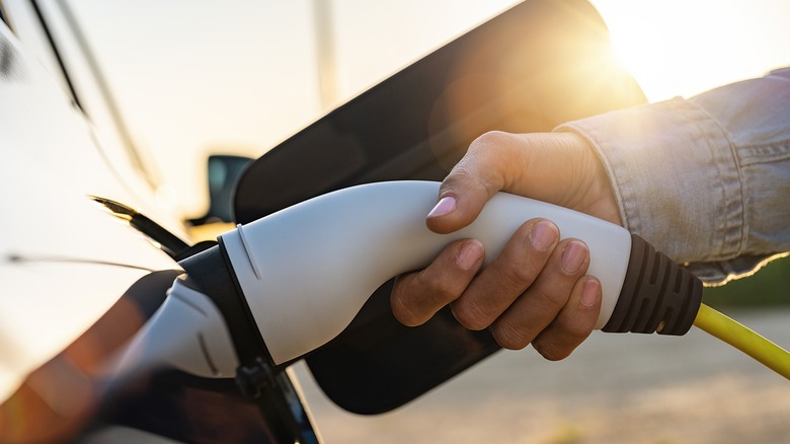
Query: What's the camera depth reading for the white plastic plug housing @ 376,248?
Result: approx. 0.484 metres
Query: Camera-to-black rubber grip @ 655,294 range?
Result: approx. 0.541 metres
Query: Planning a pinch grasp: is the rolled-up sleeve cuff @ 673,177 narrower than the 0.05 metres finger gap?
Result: no
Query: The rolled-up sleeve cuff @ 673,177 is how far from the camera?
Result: approx. 0.614 metres
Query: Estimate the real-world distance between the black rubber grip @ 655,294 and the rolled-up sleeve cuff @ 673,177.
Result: approx. 0.096 metres
